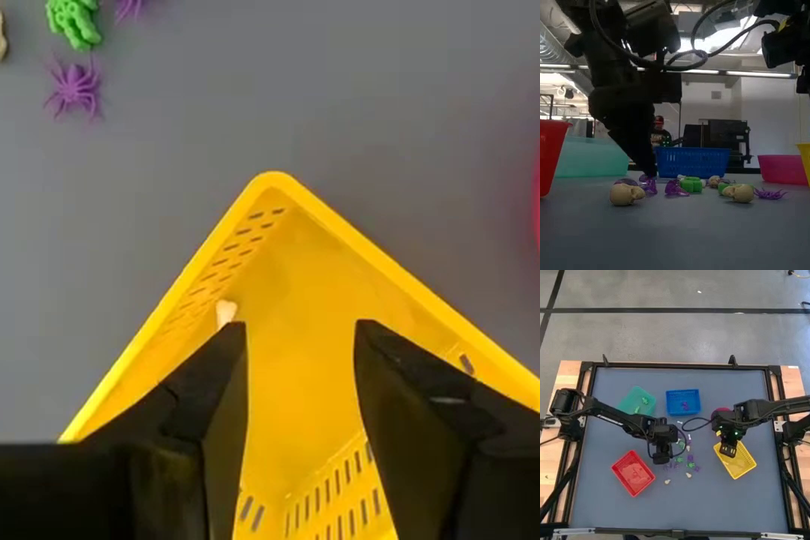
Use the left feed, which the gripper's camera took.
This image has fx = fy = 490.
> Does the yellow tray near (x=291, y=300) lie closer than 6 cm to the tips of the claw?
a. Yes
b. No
b. No
